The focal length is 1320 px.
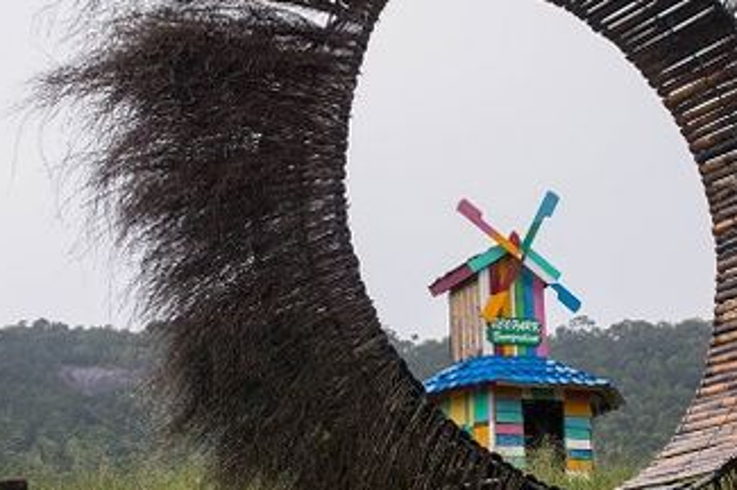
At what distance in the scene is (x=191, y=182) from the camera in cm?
337

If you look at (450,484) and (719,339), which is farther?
(719,339)

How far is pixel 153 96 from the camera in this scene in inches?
135

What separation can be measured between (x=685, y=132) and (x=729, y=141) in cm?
19

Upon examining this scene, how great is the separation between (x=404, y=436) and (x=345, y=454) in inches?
6.3

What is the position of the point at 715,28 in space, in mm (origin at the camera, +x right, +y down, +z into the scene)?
(1186, -741, 4411)

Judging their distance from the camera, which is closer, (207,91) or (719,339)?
(207,91)

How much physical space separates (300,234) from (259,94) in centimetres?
38

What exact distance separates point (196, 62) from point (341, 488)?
3.78ft

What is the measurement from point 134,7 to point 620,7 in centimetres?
179

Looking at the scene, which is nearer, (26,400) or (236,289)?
(236,289)

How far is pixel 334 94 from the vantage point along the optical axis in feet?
11.4

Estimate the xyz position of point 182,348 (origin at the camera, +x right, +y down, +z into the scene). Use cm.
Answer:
(-47, 26, 343)

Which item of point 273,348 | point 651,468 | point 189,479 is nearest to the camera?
point 273,348

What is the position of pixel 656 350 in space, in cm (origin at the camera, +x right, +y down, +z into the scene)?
(291, 107, 1317)

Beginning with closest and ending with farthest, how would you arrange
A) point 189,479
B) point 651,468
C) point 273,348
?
point 273,348
point 651,468
point 189,479

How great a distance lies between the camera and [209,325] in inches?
133

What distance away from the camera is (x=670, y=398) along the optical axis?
12.0 m

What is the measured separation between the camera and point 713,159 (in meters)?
4.63

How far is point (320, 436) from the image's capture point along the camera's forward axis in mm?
3388

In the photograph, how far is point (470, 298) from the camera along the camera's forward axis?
8521 mm

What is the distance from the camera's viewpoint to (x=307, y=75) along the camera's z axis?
11.4 ft

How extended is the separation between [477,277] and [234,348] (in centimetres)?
530
